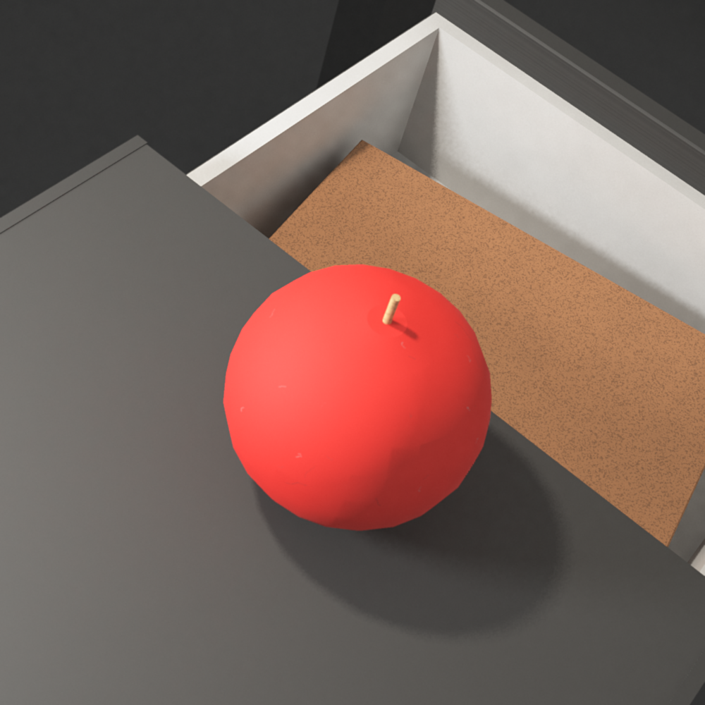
is the surface at column 507, row 653 nearer to camera compared to the surface at column 666, row 423
[A] Yes
[B] No
A
I'm wondering how far the surface at column 701, row 127 is from the surface at column 148, row 452.
[A] 731 mm
[B] 417 mm
[C] 1280 mm
[D] 2242 mm
D
Does the surface at column 574, row 340 appear closer to the camera than the surface at column 148, row 452 in this picture?
[A] Yes
[B] No
B
Find the distance between the surface at column 701, row 127 and the camera.
[A] 2453 mm
[B] 10641 mm
[C] 5109 mm
[D] 1178 mm
A
I want to know how far the surface at column 481, row 83 is from the camera.
[A] 2708 mm
[B] 602 mm
[C] 284 mm
[D] 1277 mm
B
How distant is the surface at column 507, row 653 from the surface at column 666, row 423?
[A] 371 mm
[B] 185 mm
B
How far does the surface at column 3, row 283 sit from the surface at column 481, row 83?
[A] 91 mm
[B] 159 mm
[C] 277 mm
[D] 484 mm
C
